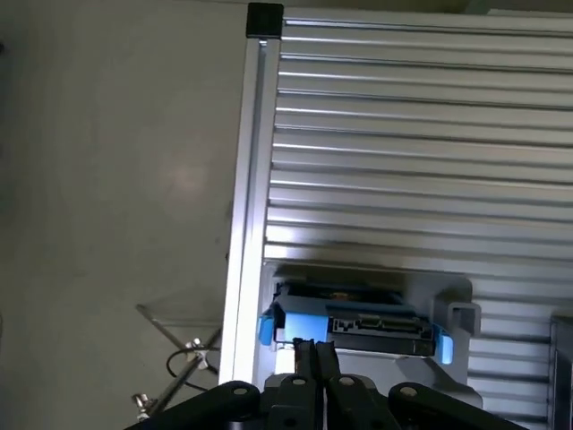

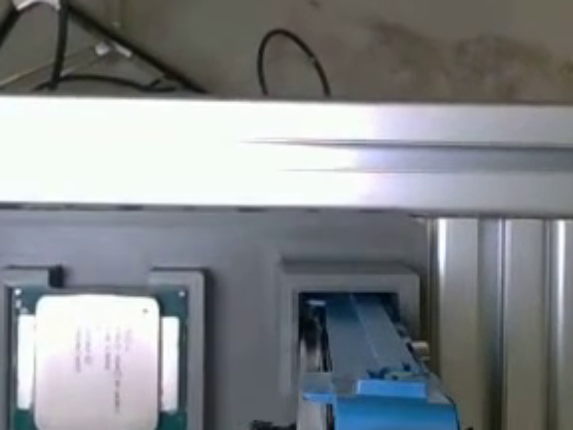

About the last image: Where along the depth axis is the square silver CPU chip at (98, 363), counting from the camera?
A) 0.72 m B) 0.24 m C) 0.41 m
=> B)
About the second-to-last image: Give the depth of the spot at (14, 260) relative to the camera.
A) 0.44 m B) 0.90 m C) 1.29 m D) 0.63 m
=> C)
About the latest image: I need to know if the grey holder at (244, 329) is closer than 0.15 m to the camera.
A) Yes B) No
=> B)
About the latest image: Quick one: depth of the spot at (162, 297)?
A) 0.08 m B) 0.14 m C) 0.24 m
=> C)
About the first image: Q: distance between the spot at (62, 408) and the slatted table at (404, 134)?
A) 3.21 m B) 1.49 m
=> B)
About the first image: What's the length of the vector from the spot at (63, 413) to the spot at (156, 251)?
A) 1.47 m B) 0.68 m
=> B)
